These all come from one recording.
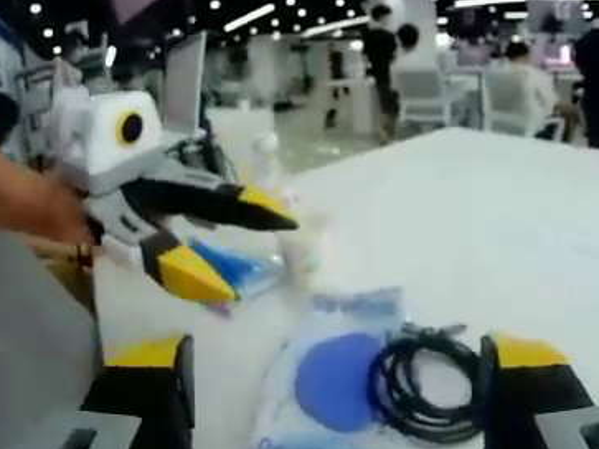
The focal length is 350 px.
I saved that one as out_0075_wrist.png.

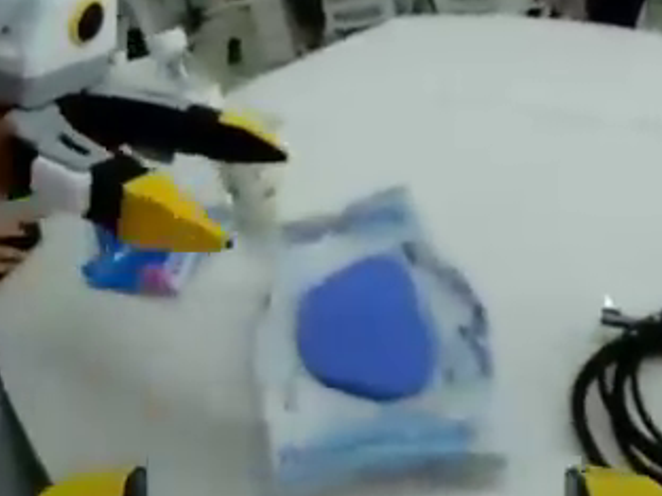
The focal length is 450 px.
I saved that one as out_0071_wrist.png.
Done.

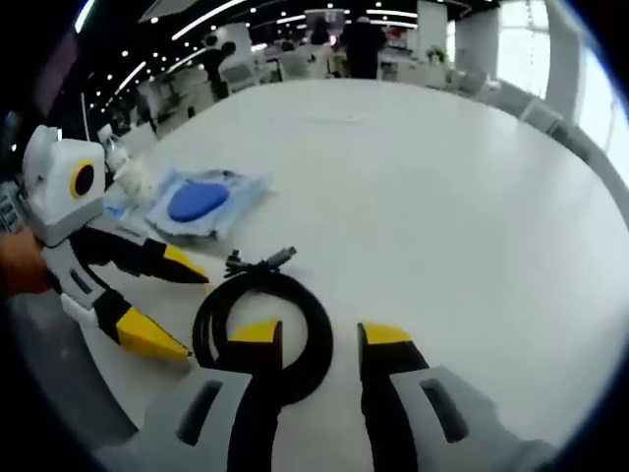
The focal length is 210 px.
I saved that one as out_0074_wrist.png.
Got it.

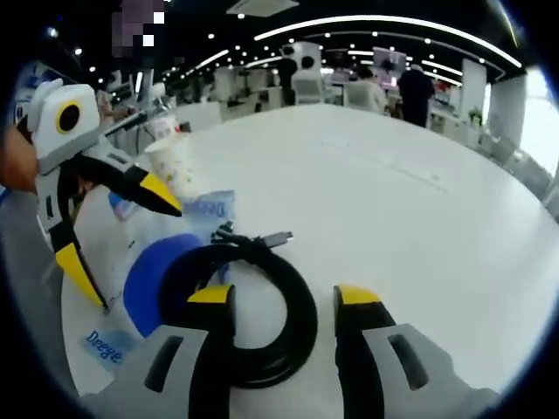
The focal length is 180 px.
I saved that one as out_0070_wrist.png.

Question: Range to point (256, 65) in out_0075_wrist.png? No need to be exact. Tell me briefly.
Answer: The depth at point (256, 65) in out_0075_wrist.png is 190 in.

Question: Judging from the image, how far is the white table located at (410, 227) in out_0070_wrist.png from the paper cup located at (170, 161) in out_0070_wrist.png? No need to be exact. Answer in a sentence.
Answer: Measured point to point, the white table located at (410, 227) in out_0070_wrist.png and the paper cup located at (170, 161) in out_0070_wrist.png are 12 in apart.

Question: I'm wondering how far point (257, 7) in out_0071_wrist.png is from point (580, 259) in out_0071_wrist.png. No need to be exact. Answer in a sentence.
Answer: The estimated distance from point (257, 7) in out_0071_wrist.png to point (580, 259) in out_0071_wrist.png is 179 in.

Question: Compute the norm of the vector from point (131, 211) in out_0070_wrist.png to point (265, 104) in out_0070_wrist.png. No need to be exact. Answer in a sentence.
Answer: The direct distance between point (131, 211) in out_0070_wrist.png and point (265, 104) in out_0070_wrist.png works out to 188 in.

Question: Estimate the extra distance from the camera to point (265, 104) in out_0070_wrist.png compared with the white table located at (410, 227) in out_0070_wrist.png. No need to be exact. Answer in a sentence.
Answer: Depth-wise, point (265, 104) in out_0070_wrist.png exceeds the white table located at (410, 227) in out_0070_wrist.png by 159 in.

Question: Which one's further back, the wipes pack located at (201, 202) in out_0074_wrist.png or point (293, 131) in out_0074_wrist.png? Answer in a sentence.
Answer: Of the wipes pack located at (201, 202) in out_0074_wrist.png and point (293, 131) in out_0074_wrist.png, the one sitting further away is point (293, 131) in out_0074_wrist.png.

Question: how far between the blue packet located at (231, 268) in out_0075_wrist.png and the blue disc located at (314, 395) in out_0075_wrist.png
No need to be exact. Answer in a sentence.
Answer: Between the blue packet located at (231, 268) in out_0075_wrist.png and the blue disc located at (314, 395) in out_0075_wrist.png, the distance is 8 in.

